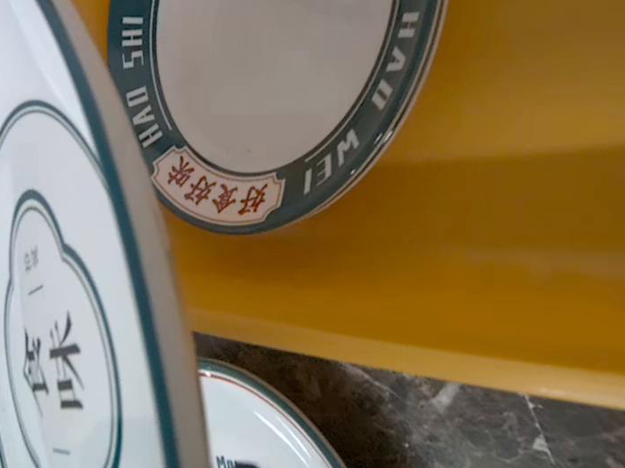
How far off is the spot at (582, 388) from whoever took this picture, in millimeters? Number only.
157

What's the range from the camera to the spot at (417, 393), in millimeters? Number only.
261

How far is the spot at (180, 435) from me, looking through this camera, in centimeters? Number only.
6.9

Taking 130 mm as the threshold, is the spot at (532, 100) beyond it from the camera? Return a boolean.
true

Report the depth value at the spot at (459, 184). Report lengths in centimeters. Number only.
24.0

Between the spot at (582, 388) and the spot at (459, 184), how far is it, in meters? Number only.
0.098

